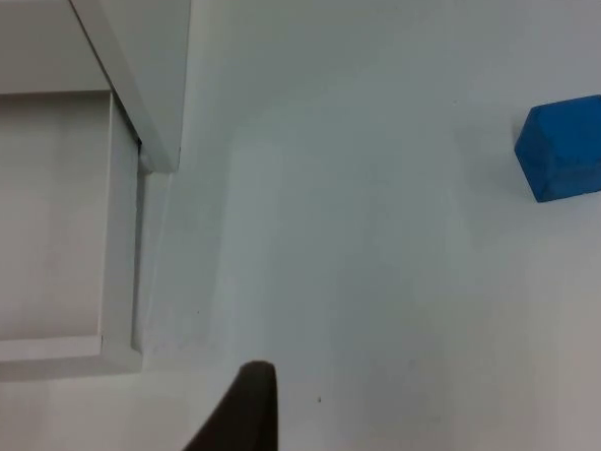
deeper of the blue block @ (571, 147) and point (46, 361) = The blue block @ (571, 147)
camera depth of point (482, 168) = 18.2 inches
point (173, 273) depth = 17.1 inches
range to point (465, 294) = 16.4 inches
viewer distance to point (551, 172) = 16.3 inches
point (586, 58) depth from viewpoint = 19.8 inches
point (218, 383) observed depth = 15.6 inches
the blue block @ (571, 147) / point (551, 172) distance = 0.8 inches
